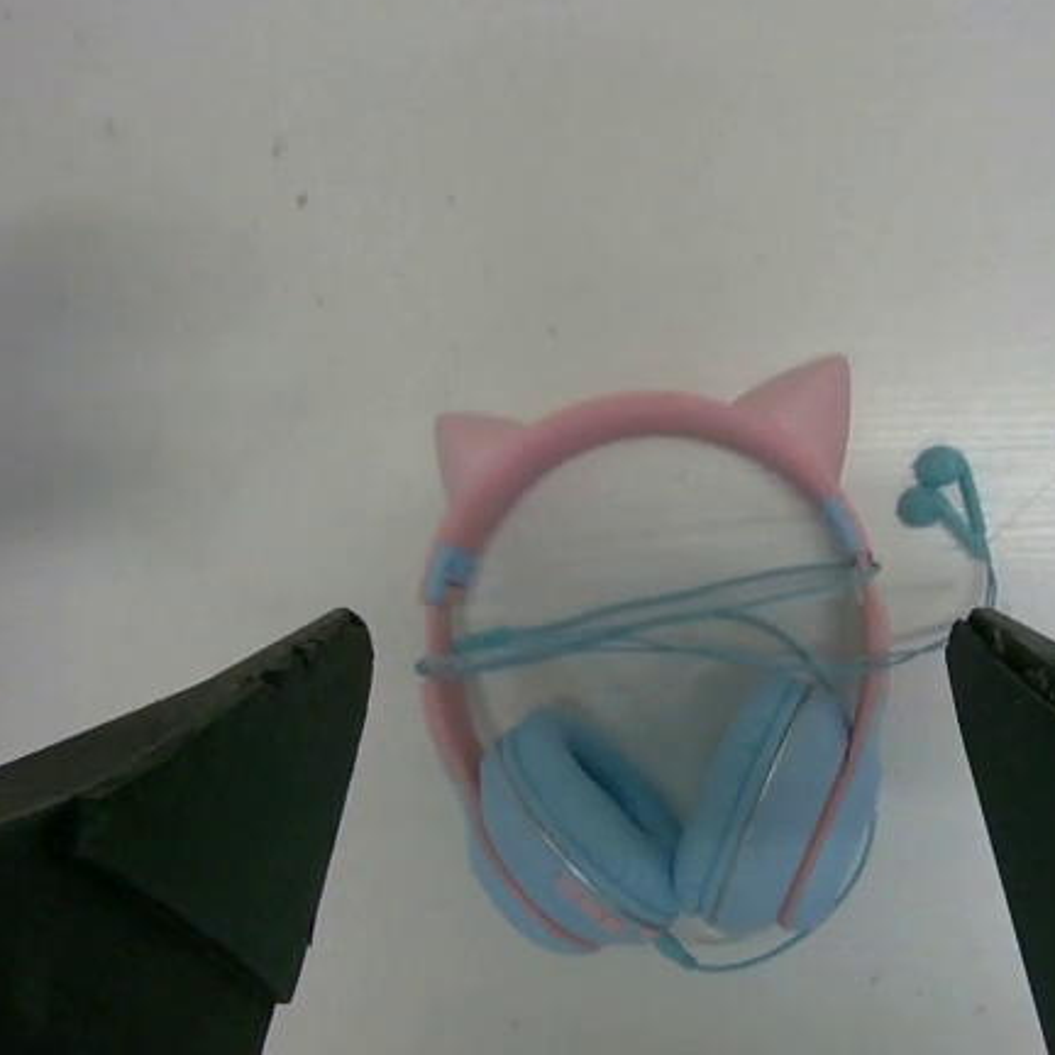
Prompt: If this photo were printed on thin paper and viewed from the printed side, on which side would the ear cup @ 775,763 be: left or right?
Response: right

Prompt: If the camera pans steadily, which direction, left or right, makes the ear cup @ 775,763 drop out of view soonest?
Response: left

